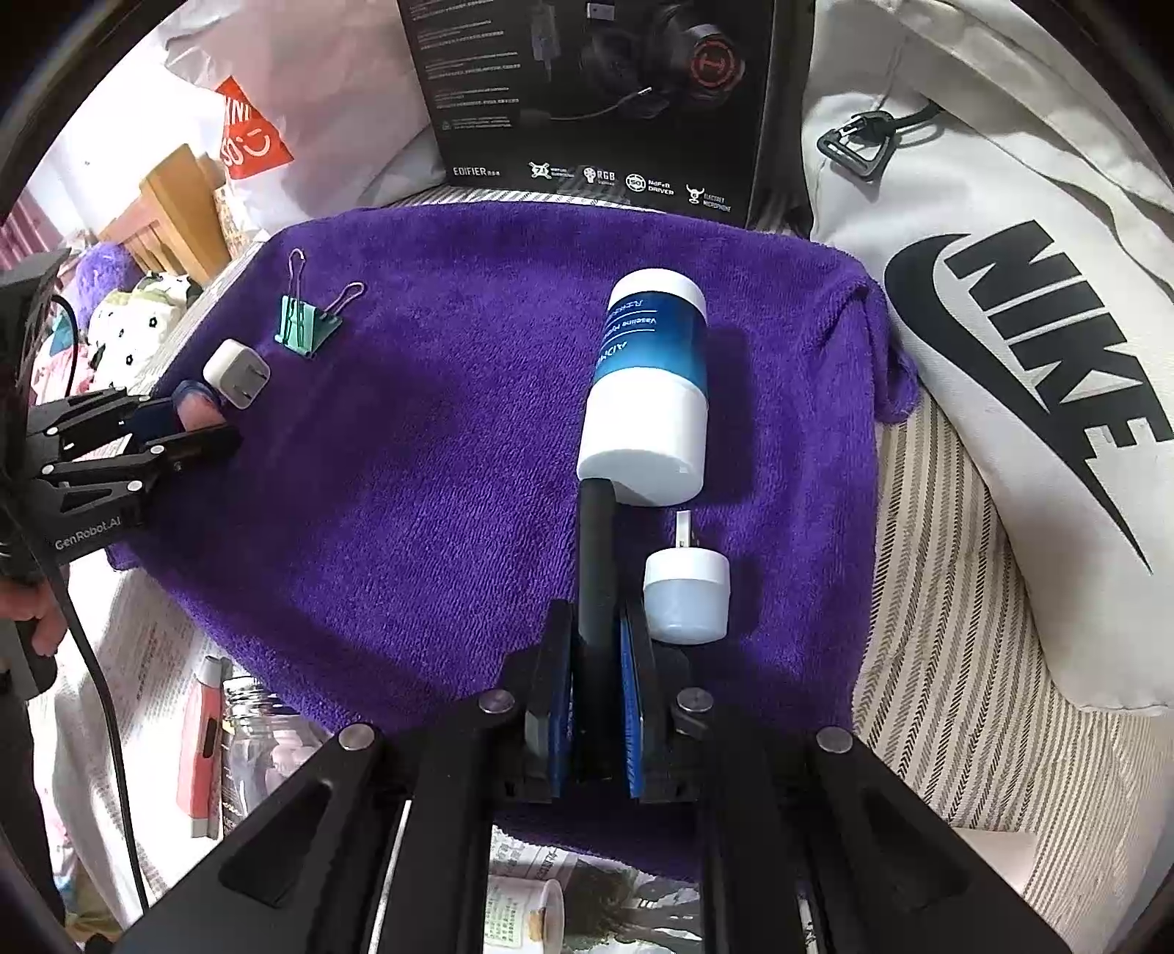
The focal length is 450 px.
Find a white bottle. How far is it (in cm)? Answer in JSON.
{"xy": [646, 419], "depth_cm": 11.4}
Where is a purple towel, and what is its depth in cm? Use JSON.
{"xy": [385, 538], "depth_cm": 14.3}
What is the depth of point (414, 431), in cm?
16.0
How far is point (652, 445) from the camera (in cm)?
11.1
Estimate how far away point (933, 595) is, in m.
0.126
